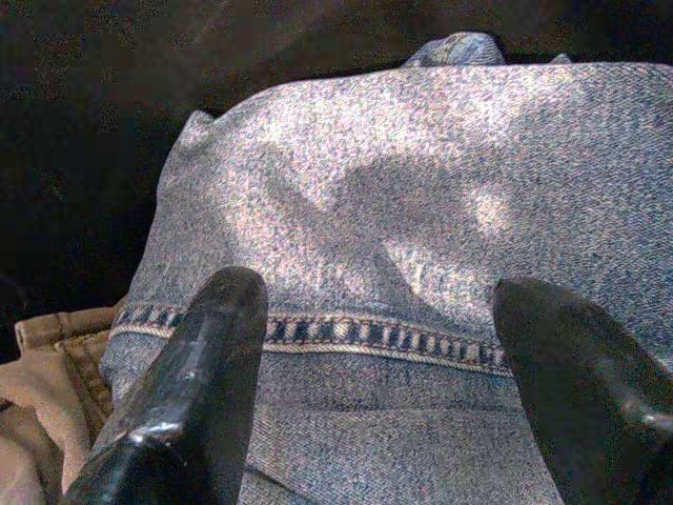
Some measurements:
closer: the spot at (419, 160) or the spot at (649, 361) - the spot at (649, 361)
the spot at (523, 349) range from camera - 91mm
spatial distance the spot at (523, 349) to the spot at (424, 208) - 52mm
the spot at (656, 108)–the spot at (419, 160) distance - 67mm
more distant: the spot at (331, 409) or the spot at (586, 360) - the spot at (331, 409)
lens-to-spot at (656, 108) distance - 120mm
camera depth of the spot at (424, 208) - 129mm
